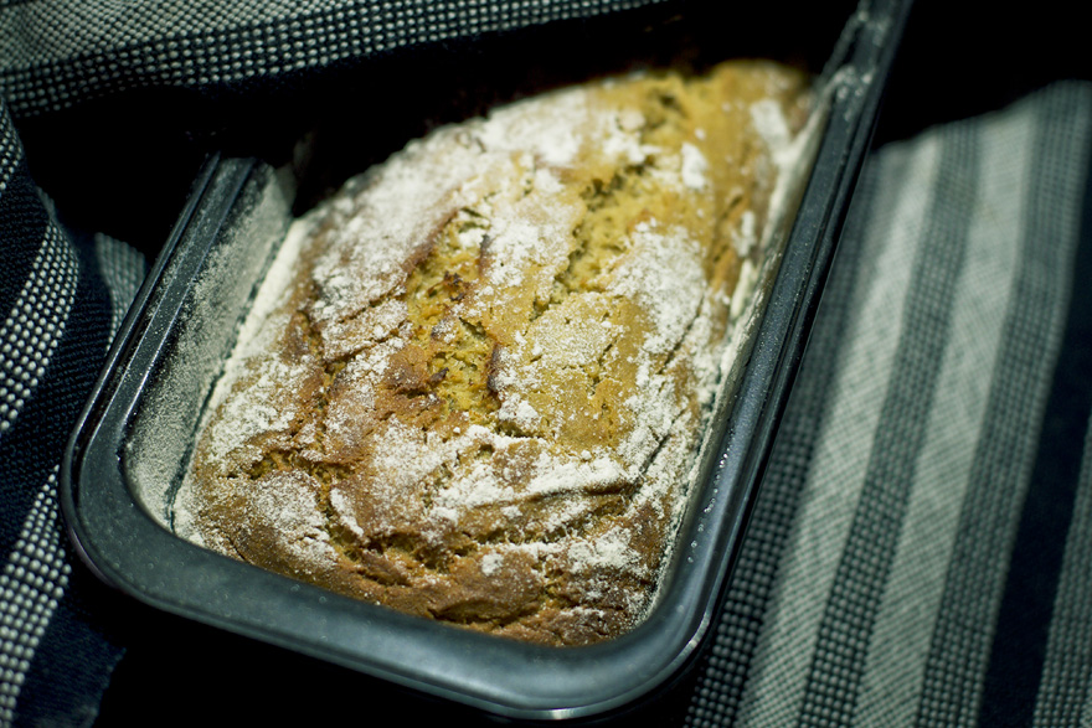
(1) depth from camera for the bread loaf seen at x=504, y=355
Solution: Looks like 21.2 cm.
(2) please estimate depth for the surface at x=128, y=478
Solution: The surface at x=128, y=478 sits about 19.7 cm away.
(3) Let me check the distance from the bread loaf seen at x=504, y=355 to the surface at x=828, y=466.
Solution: It's about 11.4 cm.
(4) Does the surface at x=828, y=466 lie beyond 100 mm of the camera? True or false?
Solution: true
